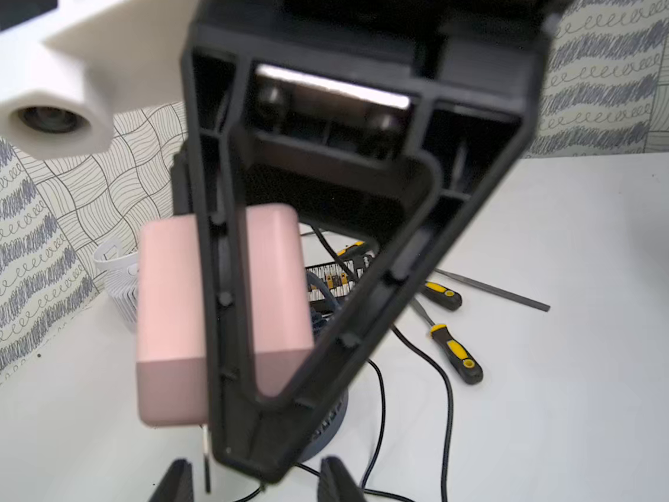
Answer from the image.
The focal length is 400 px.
Determine whether the point at (x=601, y=57) is positioned farther from the camera than the pink plug at (x=169, y=308). Yes
camera to the point at (x=461, y=357) distance pls
Give it in centimeters. Leave out the unit. 36.5
So how far away from us is the point at (x=607, y=267) in this picture? Give it in centimeters. Leave out the unit. 44.0
distance from camera to the point at (x=395, y=79)? Give it in centimeters. Leave out the unit. 7.9
Tell me the distance from the camera to the point at (x=129, y=3). Give it in centimeters. Leave out the unit. 9.4
Report the depth value at the point at (x=448, y=124). Give it in centimeters. Leave out the unit. 8.1
the depth at the point at (x=225, y=283)? Give it in centimeters. Leave out the unit. 8.7
